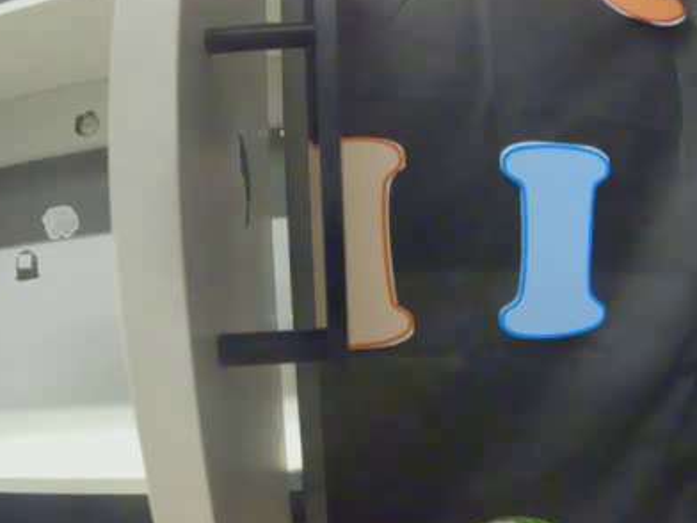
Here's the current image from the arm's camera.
Camera distance of pixel (x=477, y=216)? Use cm.
Answer: 63.8
Camera distance of pixel (x=656, y=194)? Use cm.
Answer: 63.7
Camera distance of pixel (x=171, y=285)? Use cm.
Answer: 10.1
